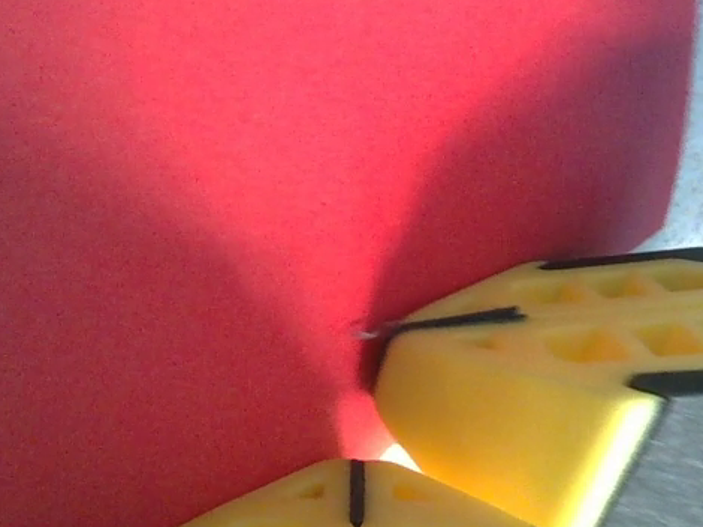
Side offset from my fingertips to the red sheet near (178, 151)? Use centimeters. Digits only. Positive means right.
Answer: -1.9
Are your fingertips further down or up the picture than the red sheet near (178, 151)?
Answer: down
